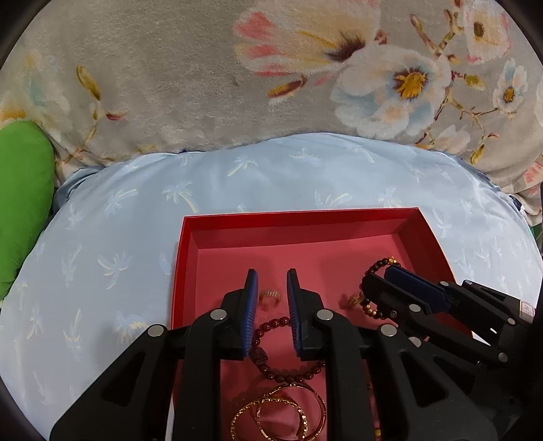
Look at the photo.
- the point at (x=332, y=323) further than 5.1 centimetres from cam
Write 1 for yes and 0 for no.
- 1
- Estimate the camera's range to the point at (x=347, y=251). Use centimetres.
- Close to 20.8 centimetres.
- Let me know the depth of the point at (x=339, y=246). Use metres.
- About 0.210 metres from the camera.
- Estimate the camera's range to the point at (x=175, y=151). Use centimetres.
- 31.0 centimetres, roughly.
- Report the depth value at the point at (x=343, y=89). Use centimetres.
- Maybe 24.7 centimetres.
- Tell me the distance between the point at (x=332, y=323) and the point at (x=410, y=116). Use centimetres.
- Just about 38.1 centimetres.
